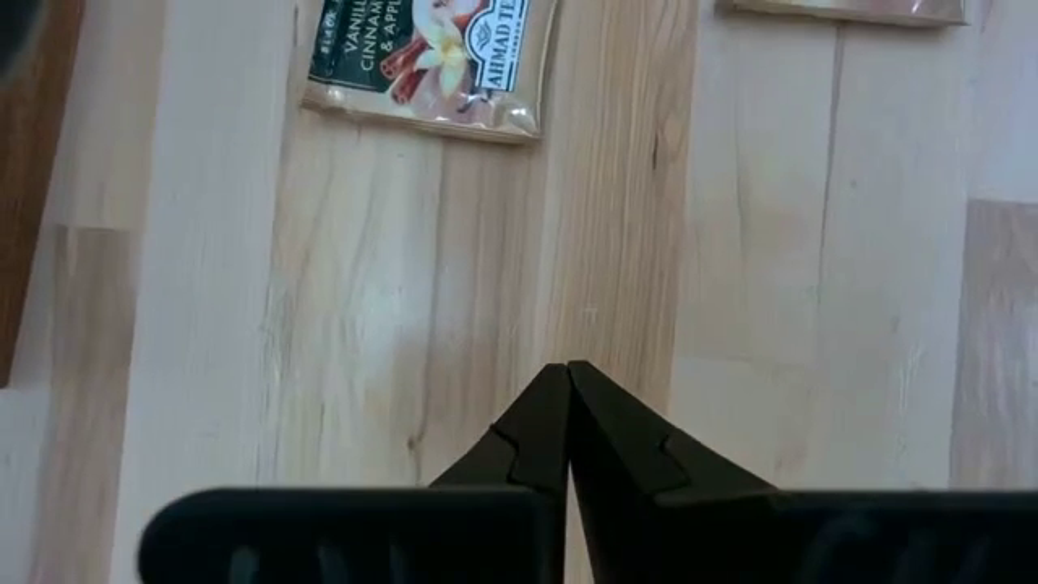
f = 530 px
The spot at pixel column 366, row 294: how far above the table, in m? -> 0.000
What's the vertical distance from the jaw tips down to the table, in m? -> 0.056
